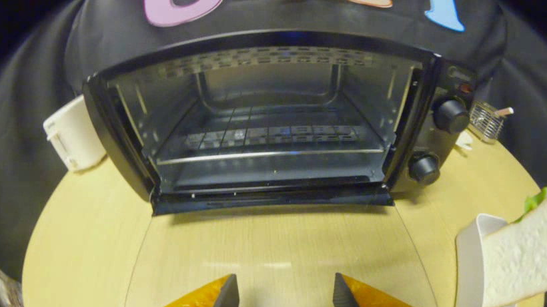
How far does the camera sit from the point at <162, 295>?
5.7 in.
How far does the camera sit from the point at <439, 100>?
5.6 in.
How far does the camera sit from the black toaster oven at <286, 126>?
11.9 in.
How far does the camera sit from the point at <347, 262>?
6.7 in.
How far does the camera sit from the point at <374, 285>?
5.7 in.
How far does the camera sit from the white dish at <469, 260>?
4.9 in.
